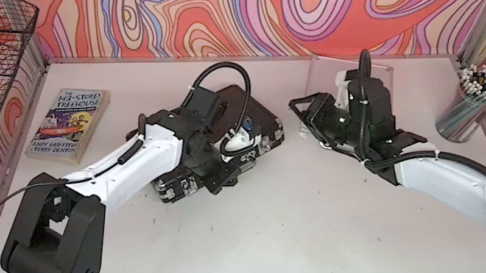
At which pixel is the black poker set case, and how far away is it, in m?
(250, 128), 0.808 m
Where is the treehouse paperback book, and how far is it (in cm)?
(71, 122), 105.4 cm
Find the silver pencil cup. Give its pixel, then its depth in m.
(479, 86), 0.929 m
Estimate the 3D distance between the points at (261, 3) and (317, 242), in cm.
59.1
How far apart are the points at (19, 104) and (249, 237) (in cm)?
69.6
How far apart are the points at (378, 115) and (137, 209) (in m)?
0.542
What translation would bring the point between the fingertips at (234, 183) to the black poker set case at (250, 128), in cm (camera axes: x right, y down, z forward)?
2.9, -11.5, -8.2
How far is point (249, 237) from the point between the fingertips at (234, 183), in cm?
11.9
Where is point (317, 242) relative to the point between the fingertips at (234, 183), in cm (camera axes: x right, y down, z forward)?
16.8, 12.3, 1.6
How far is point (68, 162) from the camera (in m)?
0.990
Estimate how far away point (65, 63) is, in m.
1.240
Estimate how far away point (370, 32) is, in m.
1.203
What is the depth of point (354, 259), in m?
0.884
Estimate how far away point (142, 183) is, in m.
0.578
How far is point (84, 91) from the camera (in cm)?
110.8
